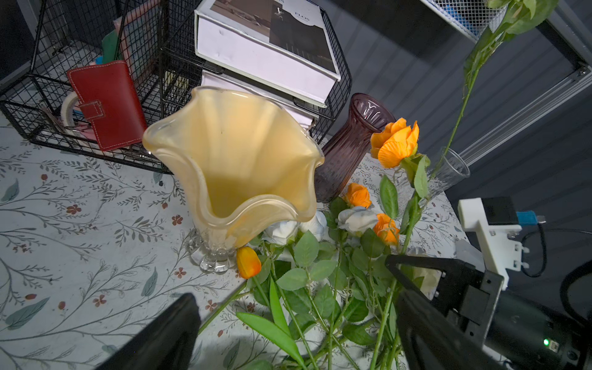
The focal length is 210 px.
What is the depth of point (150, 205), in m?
0.33
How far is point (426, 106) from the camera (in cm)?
61.5
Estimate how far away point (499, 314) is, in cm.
18.7
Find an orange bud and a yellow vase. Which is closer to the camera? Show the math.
Orange bud: pixel (247, 258), depth ≈ 31.3 cm
Yellow vase: pixel (243, 158), depth ≈ 25.1 cm
Compare the depths: 25.1 < 31.3
Answer: yellow vase
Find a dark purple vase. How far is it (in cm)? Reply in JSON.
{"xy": [346, 148], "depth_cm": 38.6}
